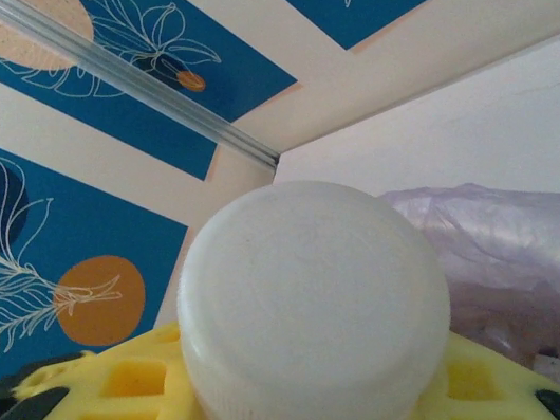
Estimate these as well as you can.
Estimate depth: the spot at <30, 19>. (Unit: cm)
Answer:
The camera is 74.4 cm from the spot at <30, 19>.
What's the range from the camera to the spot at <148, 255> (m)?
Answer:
About 0.836 m from the camera.
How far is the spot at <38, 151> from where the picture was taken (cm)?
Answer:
75.0 cm, roughly.
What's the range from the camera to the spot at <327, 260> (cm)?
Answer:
6.5 cm.
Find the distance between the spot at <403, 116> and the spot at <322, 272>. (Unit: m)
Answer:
My estimate is 0.662 m.
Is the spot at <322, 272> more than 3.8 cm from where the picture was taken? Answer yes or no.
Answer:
Yes
